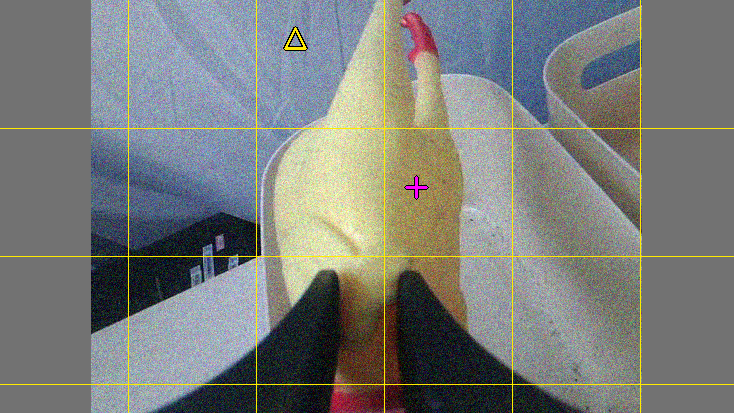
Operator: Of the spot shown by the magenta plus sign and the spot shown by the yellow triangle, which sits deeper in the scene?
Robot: Probably the spot shown by the yellow triangle.
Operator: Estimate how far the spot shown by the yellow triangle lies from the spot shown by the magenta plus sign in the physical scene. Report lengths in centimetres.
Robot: I'd say 36.8 centimetres.
